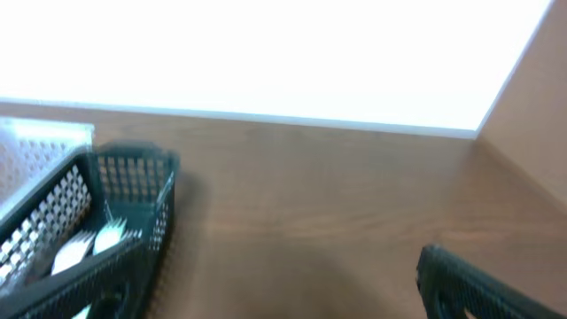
Gripper needs to go left or right to reach the white basket seen at x=38, y=142? Left.
What's the horizontal offset of the black basket seen at x=112, y=182 from the tool tip in this view? Report lengths in cm. No need to be exact. I'd say 22 cm to the left.
Robot, is the white fork seen at x=72, y=252 under 50 cm from your finger tips? Return a boolean. true
Distance of the white basket seen at x=38, y=142 from the lens? Report lengths in cm. No need to be exact. The depth is 38 cm.
